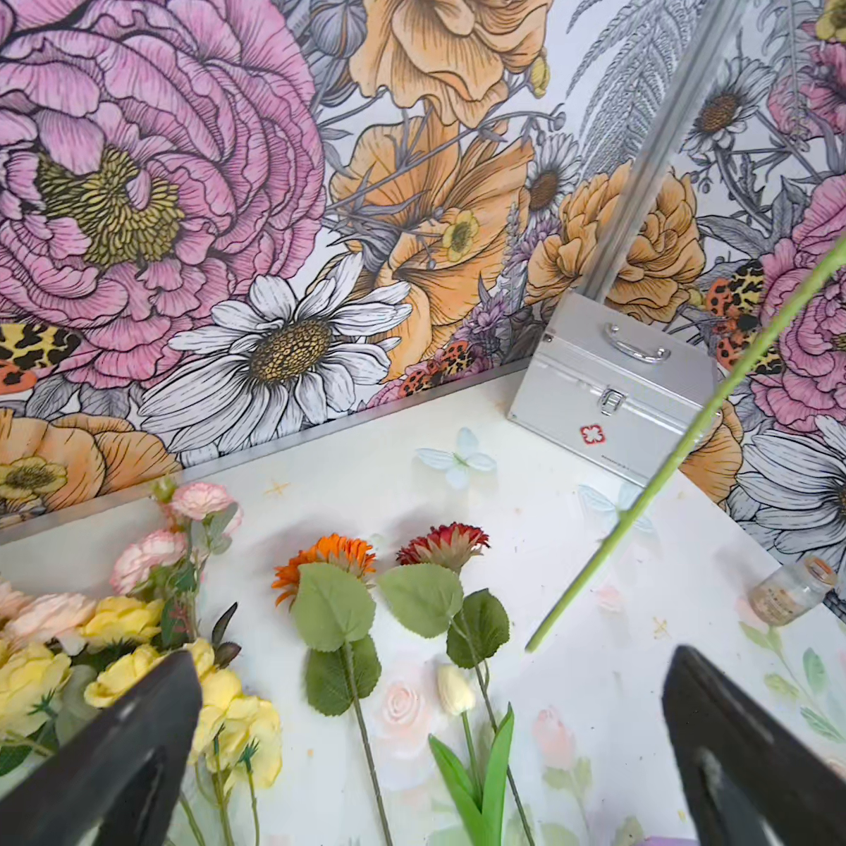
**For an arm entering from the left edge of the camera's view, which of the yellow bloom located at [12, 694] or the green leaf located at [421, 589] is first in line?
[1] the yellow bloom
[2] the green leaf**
1

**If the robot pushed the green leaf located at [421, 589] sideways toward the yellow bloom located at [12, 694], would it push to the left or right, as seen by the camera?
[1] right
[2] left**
2

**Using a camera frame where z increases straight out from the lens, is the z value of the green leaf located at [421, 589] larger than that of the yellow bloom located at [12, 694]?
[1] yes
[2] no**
1

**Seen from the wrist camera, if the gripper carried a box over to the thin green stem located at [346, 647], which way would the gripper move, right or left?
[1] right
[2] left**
2

